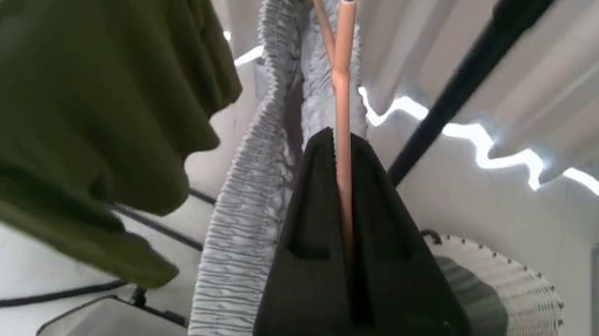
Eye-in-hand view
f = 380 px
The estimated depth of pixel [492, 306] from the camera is 927 mm.
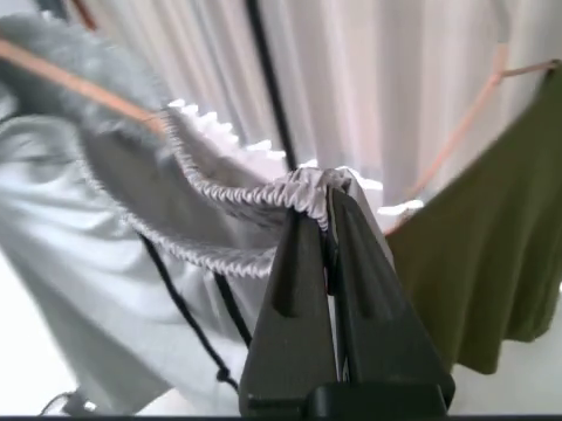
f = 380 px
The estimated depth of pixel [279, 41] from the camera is 1487 mm.
